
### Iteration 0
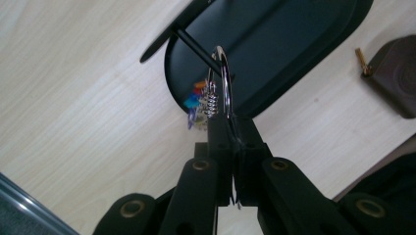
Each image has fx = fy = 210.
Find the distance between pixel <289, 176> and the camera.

2.6 inches.

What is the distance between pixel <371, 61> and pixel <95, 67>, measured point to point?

15.1 inches.

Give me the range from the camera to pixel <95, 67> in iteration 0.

11.1 inches.


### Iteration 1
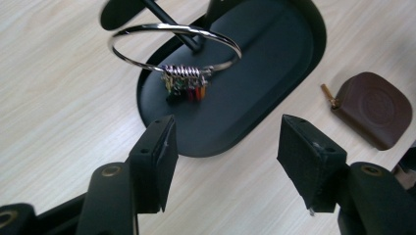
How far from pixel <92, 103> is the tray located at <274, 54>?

10.3 inches.

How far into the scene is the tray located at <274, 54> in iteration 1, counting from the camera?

12.4 inches.

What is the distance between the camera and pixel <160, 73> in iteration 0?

11.4 inches.


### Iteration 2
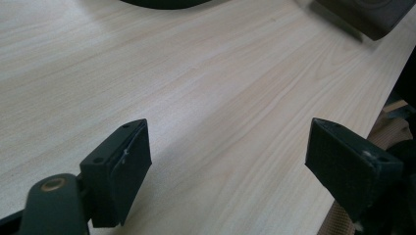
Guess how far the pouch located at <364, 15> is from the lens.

9.4 inches.

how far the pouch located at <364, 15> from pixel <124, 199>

11.9 inches.

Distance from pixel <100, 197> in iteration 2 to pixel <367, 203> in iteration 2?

3.2 inches.

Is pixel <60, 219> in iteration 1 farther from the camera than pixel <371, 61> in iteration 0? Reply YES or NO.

NO.

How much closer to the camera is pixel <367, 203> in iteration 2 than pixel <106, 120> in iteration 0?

9.1 inches.

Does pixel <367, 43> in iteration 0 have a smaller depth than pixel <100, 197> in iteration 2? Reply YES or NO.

NO.

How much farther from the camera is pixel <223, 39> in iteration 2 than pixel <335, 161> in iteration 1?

5.0 inches.

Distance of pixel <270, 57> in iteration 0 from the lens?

11.5 inches.

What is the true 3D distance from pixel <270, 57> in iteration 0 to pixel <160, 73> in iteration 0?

6.0 inches.

